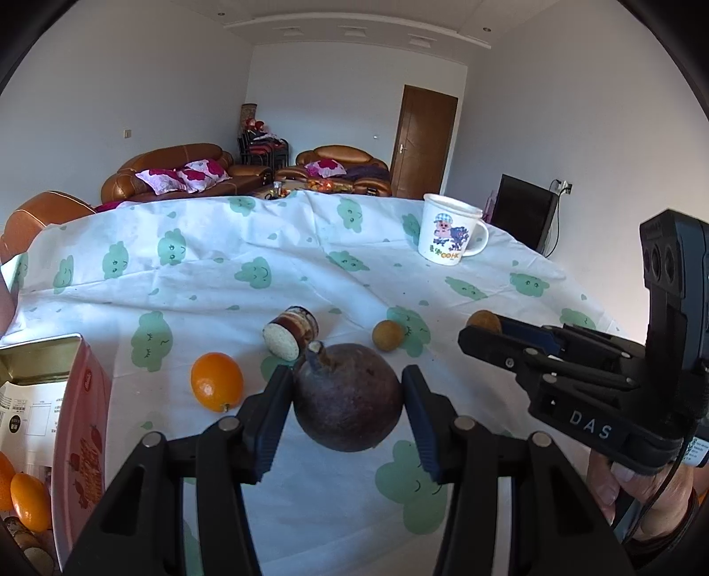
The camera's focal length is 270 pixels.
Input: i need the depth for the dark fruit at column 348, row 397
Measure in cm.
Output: 9.7 centimetres
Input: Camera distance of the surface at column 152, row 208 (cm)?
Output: 31.0 centimetres
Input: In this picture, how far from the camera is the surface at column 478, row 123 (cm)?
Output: 265.5 centimetres
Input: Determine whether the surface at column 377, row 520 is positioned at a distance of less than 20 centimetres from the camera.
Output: Yep
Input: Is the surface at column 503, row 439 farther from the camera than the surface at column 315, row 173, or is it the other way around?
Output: The surface at column 315, row 173
